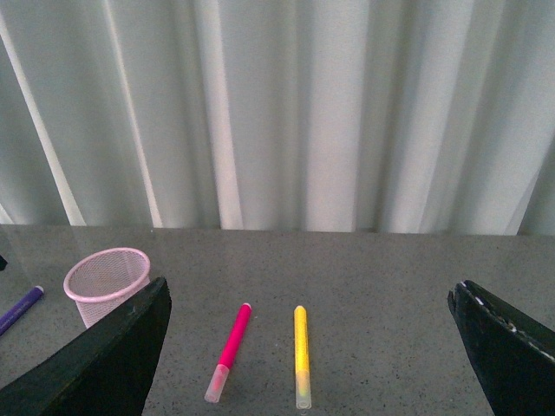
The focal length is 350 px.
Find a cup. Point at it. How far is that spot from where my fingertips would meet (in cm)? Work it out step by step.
Where the fingertips would meet: pixel (304, 289), depth ~ 10.0 cm
Cup: pixel (106, 282), depth ~ 44.5 cm
Forward = object depth - fingertip depth = 44.5 - 10.0 = 34.5 cm
Right of the fingertips ~ -23.0 cm
Down from the fingertips ~ 6.8 cm
Straight-line distance = sqrt(forward**2 + right**2 + down**2) = sqrt(34.5**2 + (-23.0)**2 + 6.8**2) = 42.0 cm
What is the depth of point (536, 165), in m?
0.549
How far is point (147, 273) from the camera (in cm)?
39.8
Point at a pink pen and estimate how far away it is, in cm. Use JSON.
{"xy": [230, 352], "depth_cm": 39.9}
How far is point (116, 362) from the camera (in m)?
0.073
